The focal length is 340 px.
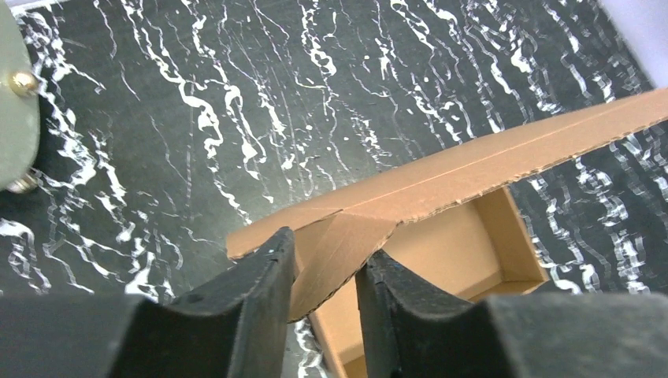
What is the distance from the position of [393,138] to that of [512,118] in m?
0.20

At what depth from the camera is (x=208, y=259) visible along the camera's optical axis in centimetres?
36.6

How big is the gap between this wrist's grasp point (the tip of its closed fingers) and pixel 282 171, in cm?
26.5

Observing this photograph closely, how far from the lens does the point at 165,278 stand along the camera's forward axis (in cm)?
35.2

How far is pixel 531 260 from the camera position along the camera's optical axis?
1.285ft

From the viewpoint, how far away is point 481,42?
519mm

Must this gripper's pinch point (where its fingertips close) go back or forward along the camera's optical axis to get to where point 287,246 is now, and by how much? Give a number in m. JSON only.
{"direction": "back", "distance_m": 0.032}

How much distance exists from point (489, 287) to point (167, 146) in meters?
0.43

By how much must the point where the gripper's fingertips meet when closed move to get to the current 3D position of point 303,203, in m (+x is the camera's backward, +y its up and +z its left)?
(-0.235, 0.005, 0.025)

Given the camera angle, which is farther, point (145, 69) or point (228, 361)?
point (145, 69)

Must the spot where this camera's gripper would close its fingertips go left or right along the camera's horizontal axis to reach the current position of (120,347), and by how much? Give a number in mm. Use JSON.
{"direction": "left", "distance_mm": 16}

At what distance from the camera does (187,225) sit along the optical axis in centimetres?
36.8

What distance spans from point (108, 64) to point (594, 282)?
68.6 centimetres

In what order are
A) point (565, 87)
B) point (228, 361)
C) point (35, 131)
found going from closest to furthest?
point (228, 361) → point (35, 131) → point (565, 87)

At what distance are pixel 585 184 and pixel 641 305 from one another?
0.59m

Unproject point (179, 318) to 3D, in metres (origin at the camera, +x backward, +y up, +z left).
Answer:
(-0.040, -0.015, 0.018)

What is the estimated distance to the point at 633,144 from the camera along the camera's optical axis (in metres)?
0.54

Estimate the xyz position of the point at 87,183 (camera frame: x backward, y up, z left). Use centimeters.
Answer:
(-35.4, 0.9, 25.3)

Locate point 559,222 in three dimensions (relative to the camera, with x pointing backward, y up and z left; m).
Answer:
(-0.478, -0.043, -0.329)

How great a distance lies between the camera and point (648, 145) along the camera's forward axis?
551 millimetres

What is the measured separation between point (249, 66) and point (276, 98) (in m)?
0.05

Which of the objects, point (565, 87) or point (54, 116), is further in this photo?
point (565, 87)

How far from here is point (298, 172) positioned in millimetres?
409

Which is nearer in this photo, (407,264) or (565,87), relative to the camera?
(407,264)

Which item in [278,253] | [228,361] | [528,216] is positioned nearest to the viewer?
[228,361]

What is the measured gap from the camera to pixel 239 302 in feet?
0.22

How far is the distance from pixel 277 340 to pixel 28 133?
0.36 m
